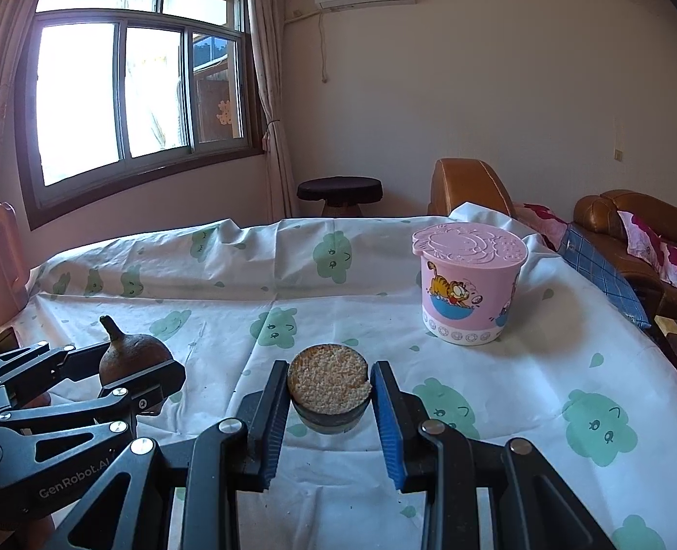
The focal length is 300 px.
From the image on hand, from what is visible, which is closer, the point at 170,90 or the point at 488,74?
the point at 170,90

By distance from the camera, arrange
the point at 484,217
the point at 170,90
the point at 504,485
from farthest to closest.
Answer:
the point at 170,90, the point at 484,217, the point at 504,485

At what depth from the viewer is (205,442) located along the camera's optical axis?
0.208 ft

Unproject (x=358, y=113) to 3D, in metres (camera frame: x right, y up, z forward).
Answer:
(0.167, 1.289, 2.138)

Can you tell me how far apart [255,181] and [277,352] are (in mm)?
2162

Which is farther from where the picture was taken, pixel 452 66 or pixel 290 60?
pixel 290 60

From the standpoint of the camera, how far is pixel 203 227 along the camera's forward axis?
389mm

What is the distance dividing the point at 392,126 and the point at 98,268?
2233mm

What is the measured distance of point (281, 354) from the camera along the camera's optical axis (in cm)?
24.3

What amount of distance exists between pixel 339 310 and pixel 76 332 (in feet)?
1.089

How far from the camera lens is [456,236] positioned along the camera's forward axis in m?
0.254

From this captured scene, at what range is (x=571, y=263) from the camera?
0.996 metres

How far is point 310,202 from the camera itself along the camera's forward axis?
7.733 ft

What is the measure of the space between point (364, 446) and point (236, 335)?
0.162 m

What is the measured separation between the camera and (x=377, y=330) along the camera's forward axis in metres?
0.269

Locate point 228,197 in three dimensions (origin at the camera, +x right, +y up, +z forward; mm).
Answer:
(-750, 541, 1924)

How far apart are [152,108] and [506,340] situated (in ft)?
6.329

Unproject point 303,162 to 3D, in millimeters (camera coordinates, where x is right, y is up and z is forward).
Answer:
(-295, 969, 2439)

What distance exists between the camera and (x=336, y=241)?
34.5 cm

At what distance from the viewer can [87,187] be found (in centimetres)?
99.1

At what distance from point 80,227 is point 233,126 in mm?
1457

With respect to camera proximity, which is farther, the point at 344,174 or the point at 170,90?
the point at 344,174

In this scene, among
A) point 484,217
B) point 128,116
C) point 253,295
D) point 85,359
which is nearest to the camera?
point 85,359
